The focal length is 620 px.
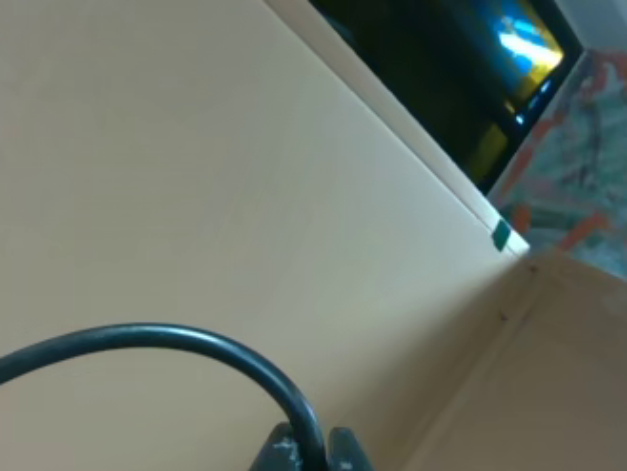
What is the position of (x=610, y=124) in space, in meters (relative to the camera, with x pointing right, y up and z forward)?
(1.420, 0.528, 2.926)

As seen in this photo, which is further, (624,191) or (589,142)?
(589,142)

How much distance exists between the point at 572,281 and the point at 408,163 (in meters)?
0.396

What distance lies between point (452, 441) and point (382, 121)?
56.4 cm

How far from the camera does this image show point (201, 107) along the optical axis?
0.632 m

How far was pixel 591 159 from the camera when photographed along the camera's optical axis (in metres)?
2.909

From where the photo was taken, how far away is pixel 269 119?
0.685 meters

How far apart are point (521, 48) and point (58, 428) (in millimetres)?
2936

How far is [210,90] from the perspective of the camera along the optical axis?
2.073ft

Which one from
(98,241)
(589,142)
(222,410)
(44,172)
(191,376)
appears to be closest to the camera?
(44,172)

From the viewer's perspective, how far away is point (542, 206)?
2957mm

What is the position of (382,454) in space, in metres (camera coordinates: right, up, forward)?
(0.114, -0.362, 1.019)

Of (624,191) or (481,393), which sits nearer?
(481,393)

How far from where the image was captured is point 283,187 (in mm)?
728

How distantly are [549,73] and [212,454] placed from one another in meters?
3.002

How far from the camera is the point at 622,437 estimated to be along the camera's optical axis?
88.2 centimetres

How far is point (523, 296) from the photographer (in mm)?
1066

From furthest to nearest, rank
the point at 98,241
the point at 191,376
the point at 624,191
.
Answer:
the point at 624,191, the point at 191,376, the point at 98,241

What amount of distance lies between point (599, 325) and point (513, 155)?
236.7 centimetres

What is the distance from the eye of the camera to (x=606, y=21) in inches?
114.88

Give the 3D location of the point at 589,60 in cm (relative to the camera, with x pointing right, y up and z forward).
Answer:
(142.6, 90.4, 316.2)

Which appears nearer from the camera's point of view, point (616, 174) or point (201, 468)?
point (201, 468)

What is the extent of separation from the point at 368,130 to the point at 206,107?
0.755 feet
